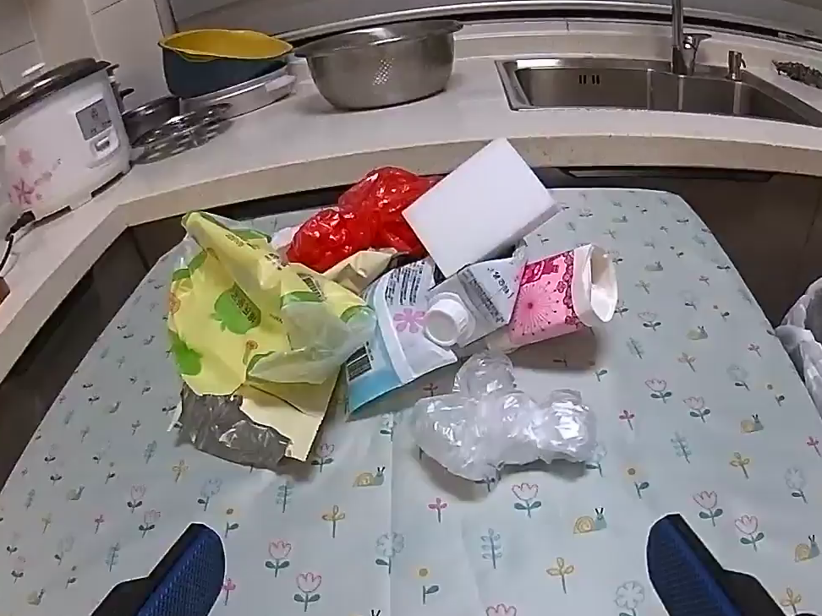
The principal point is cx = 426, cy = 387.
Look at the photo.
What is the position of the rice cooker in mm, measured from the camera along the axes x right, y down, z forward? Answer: (-563, -347, 574)
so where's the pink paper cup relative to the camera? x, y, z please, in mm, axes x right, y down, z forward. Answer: (89, -51, 330)
